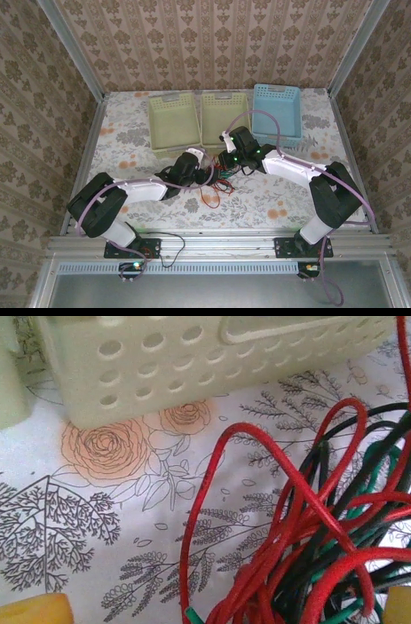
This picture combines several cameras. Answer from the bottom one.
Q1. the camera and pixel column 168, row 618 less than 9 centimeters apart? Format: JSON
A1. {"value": false}

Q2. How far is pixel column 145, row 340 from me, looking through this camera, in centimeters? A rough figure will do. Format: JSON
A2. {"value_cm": 12}

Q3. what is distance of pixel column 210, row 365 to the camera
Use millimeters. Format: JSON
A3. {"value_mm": 147}

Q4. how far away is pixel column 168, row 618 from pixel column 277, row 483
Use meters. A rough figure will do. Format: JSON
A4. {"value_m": 0.08}

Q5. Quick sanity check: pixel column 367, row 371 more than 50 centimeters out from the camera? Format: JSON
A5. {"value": false}

